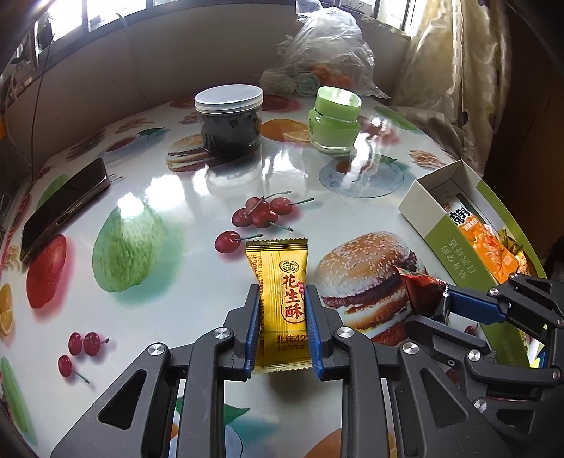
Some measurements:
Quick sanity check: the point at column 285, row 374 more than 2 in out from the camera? yes
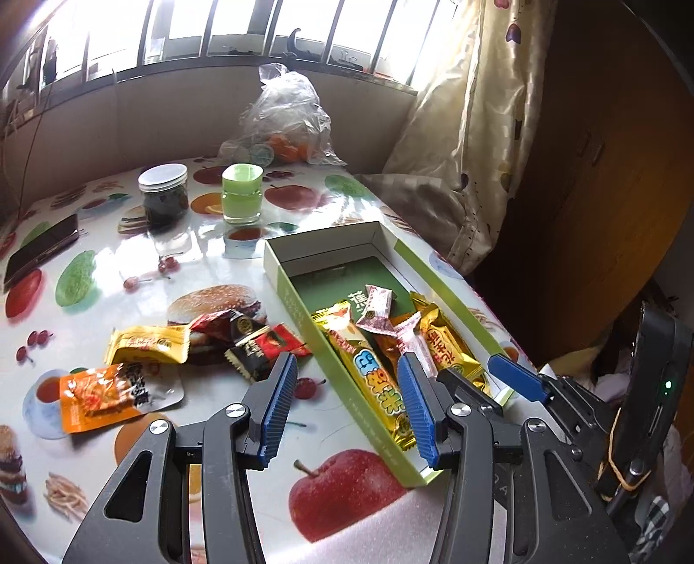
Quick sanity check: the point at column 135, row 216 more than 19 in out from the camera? no
